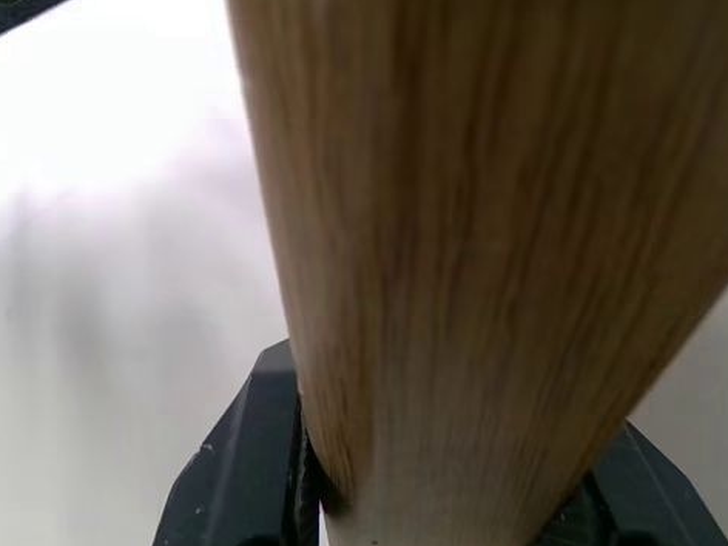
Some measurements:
the surface at x=653, y=64 camera depth:
1.4 inches
deeper object, the surface at x=344, y=509 vs the surface at x=59, y=332:
the surface at x=59, y=332
the surface at x=423, y=534 camera distance:
2.7 inches
